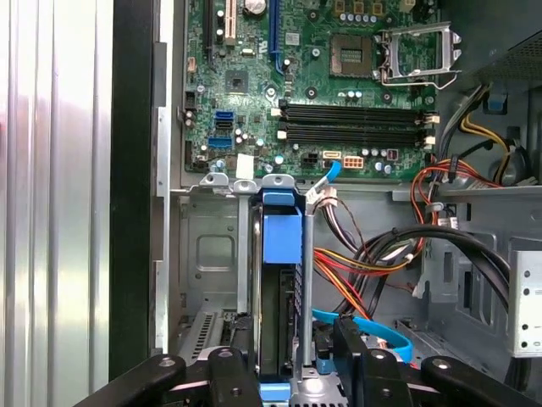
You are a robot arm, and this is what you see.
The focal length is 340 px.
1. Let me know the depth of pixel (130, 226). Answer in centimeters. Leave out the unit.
16.1
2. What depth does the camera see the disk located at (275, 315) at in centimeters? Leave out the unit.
18.8
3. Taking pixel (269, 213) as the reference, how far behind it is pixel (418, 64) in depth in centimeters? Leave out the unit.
14.3
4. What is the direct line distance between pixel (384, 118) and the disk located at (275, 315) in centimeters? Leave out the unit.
22.7
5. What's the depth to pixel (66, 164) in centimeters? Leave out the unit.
32.7
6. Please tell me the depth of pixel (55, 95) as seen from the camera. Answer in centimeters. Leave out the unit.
32.5
